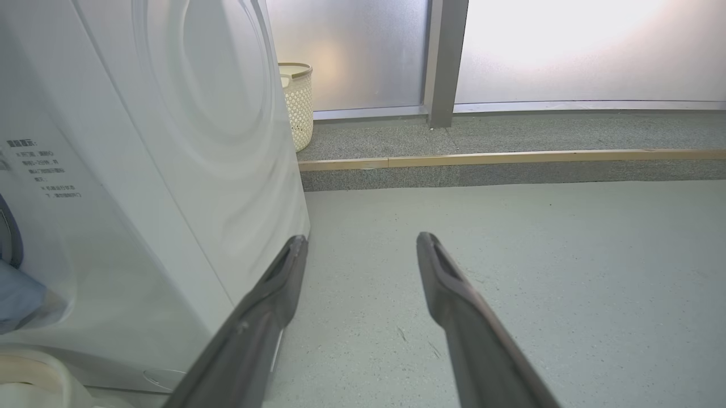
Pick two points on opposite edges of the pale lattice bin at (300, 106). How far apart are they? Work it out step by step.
Actual span ≈ 27.1 cm
Edge pixels: (294, 63), (307, 144)
Apparent span = √((307 - 294)² + (144 - 63)²) = 82 px
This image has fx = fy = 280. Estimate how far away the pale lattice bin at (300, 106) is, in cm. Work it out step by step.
Depth = focal length × actual span / apparent span = 280 × 27.1 / 82 = 92.5 cm
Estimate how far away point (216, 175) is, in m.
0.35
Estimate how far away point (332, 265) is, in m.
0.75
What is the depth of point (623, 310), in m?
0.60
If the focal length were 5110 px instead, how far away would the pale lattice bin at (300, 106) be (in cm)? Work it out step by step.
Depth = focal length × actual span / apparent span = 5110 × 27.1 / 82 = 1688.8 cm
